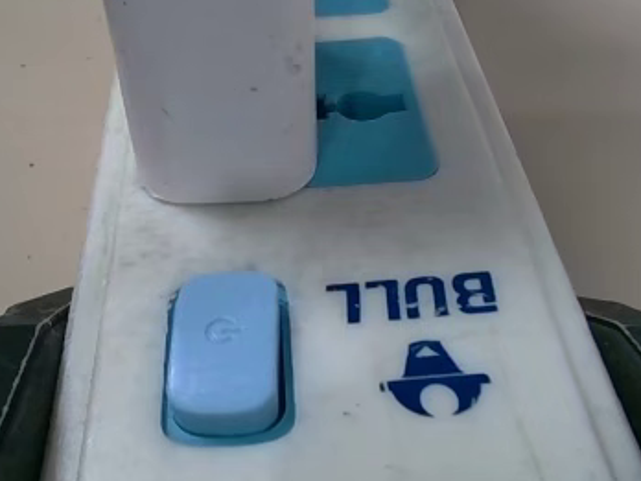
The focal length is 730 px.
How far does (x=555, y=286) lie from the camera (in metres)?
0.077

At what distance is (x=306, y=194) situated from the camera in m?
0.086

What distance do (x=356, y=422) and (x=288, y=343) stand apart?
0.011m

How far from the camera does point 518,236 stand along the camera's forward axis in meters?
0.081

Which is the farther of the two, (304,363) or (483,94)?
(483,94)

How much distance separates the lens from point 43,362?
71 mm

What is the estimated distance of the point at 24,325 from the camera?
0.073 metres

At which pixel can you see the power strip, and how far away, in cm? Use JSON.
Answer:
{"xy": [347, 354], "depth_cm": 7.2}

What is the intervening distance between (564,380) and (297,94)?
0.039 m

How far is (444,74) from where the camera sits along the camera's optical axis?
101mm

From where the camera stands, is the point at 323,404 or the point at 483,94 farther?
the point at 483,94

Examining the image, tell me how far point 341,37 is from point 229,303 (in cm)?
5.1

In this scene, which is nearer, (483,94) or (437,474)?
(437,474)

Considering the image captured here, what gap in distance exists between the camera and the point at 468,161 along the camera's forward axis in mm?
89

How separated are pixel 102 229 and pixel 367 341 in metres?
0.033

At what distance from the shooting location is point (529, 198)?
0.085 metres

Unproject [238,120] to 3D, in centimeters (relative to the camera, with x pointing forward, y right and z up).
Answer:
(7.9, -0.9, 1.3)

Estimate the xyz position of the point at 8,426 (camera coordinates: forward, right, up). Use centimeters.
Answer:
(6.2, -2.7, -1.6)
